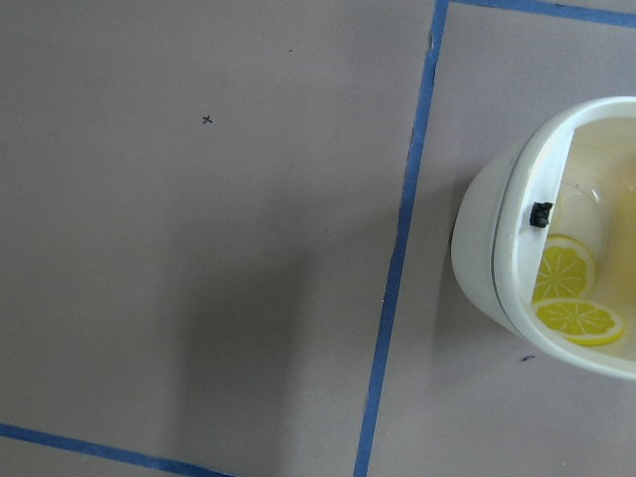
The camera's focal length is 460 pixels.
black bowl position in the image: Not in view
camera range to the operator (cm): Not in this picture
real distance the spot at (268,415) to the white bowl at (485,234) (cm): 22.6
